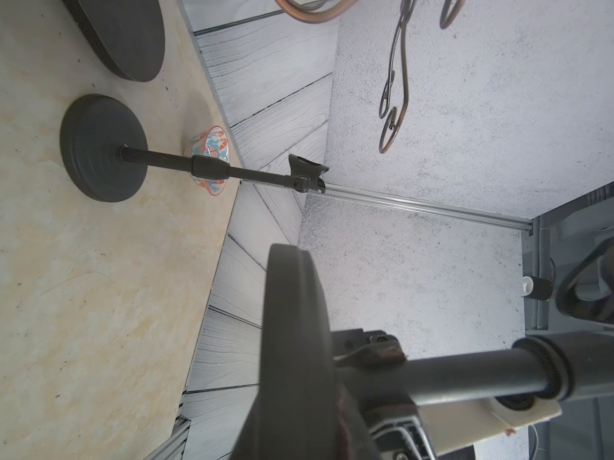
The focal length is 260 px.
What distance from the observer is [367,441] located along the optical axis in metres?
0.066

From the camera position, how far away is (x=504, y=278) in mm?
841

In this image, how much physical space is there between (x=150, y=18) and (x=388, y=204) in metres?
0.743

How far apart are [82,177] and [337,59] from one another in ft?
1.459

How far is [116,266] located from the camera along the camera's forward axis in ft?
1.146

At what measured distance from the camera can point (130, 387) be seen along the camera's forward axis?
16.27 inches

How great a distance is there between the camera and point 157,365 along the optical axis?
0.486 m

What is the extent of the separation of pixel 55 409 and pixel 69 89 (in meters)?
0.341

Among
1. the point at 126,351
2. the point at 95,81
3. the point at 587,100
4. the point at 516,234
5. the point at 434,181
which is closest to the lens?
the point at 95,81

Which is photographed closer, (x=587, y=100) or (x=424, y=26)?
(x=424, y=26)

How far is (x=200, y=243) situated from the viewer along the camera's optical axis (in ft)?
1.944

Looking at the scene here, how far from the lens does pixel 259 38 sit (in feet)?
1.564

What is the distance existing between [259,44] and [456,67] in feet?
1.154

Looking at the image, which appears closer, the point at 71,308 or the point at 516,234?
the point at 71,308

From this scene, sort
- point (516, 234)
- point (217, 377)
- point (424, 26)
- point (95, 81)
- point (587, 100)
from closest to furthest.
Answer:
point (95, 81) → point (424, 26) → point (587, 100) → point (217, 377) → point (516, 234)

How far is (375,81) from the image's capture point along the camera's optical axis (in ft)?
1.720

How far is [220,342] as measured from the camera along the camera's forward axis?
74.1 centimetres

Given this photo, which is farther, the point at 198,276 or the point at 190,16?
the point at 198,276

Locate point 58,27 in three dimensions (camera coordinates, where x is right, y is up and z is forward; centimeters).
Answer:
(-23.4, 17.8, 24.3)

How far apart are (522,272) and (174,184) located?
103.0 centimetres

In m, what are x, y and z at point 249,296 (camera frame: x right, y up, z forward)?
(-0.179, -0.196, 0.785)

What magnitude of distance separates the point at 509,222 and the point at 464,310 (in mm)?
318

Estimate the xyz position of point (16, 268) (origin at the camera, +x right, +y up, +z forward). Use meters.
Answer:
(-0.275, -0.034, 0.230)
